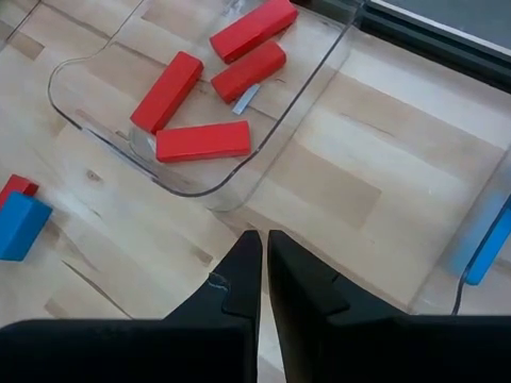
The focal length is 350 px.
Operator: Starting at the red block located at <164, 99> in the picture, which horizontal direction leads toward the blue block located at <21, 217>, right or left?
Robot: Left
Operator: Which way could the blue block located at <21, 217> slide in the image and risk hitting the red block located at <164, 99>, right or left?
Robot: Right
